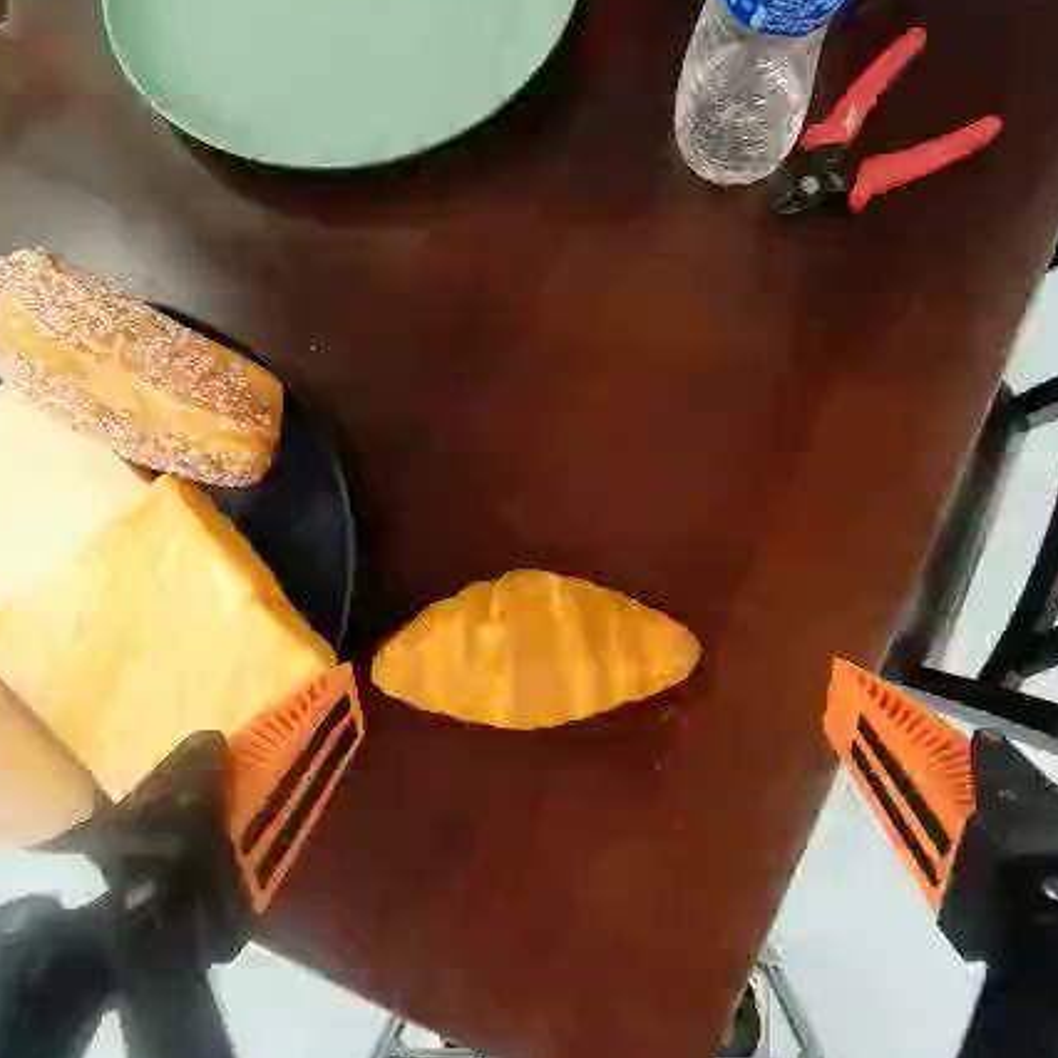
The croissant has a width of 6.5 cm.
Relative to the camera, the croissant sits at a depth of 24.3 cm.
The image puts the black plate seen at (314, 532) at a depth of 28.1 cm.
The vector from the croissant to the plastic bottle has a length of 24.9 cm.
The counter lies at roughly 29.5 cm from the camera.
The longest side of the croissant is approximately 14.1 cm.
